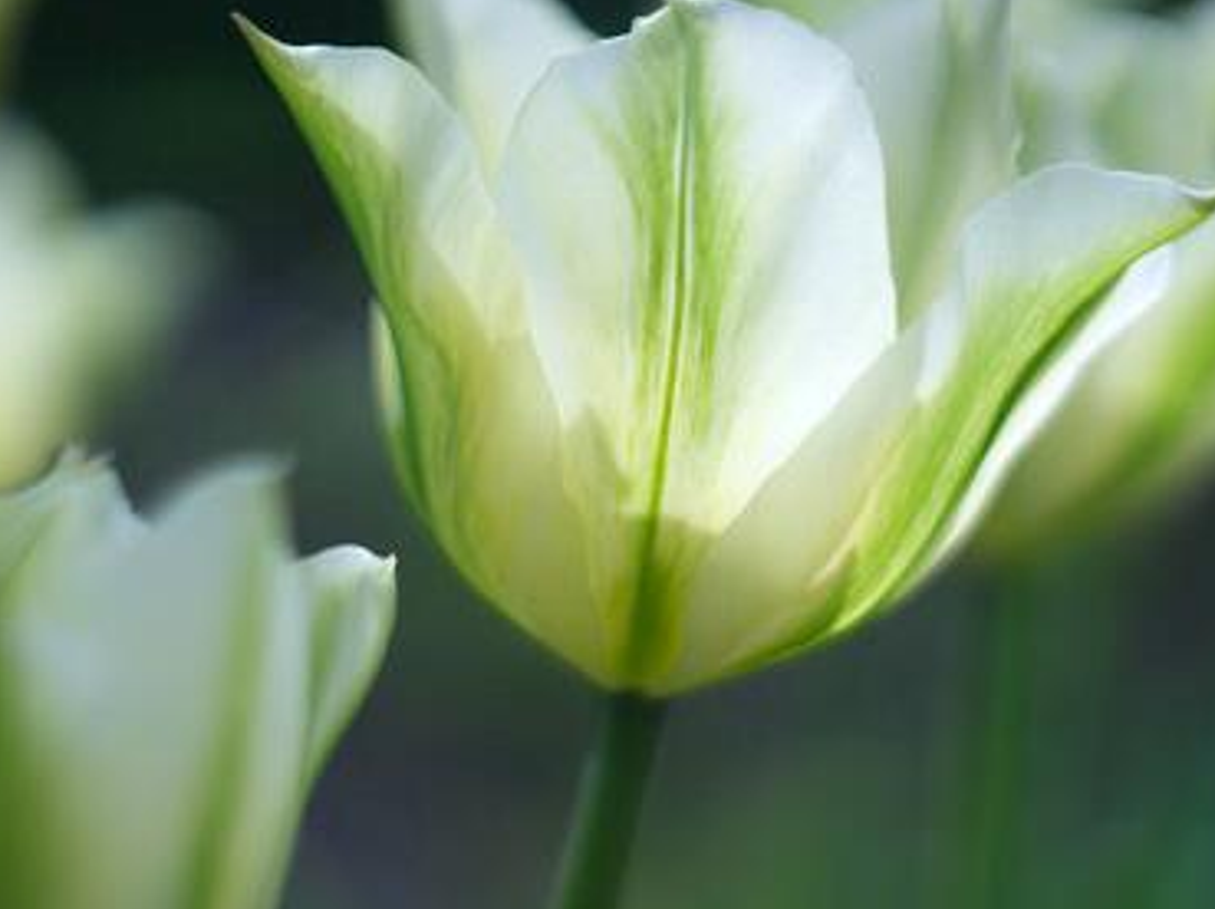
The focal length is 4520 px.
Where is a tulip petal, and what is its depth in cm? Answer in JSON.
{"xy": [696, 275], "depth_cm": 41.4}
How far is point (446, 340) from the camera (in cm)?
40.8
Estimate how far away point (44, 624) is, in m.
0.388
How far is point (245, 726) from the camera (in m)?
0.386
